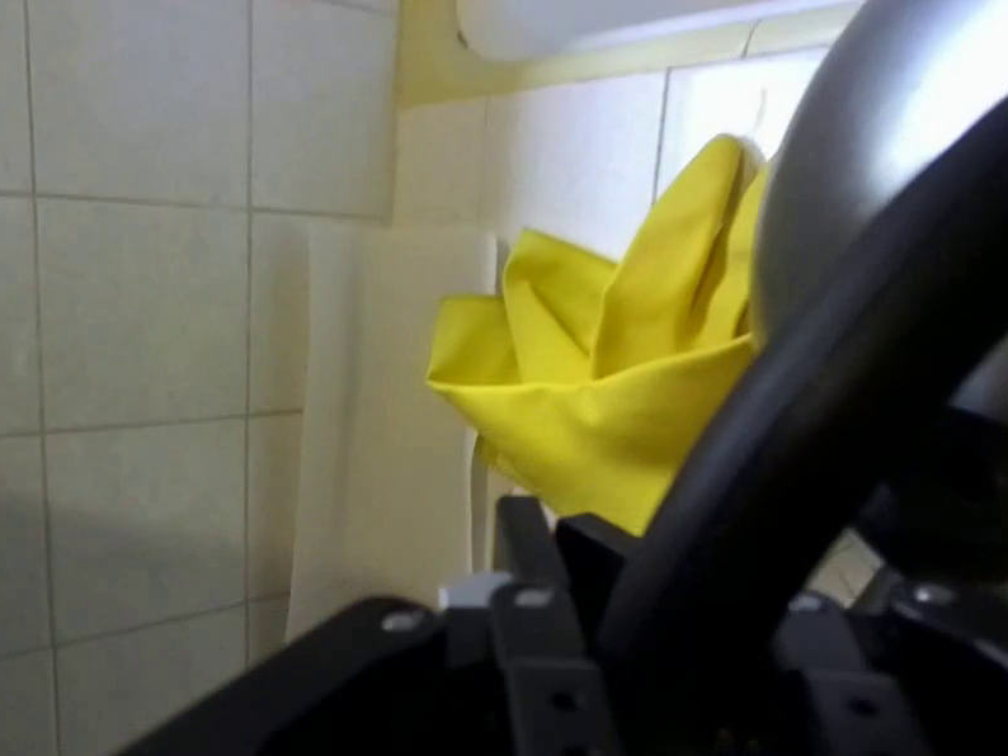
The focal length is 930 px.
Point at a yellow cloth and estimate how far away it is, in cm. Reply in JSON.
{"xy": [566, 334], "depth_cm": 42.6}
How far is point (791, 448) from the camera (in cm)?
9.6
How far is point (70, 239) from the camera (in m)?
0.432
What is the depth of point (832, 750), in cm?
8.9
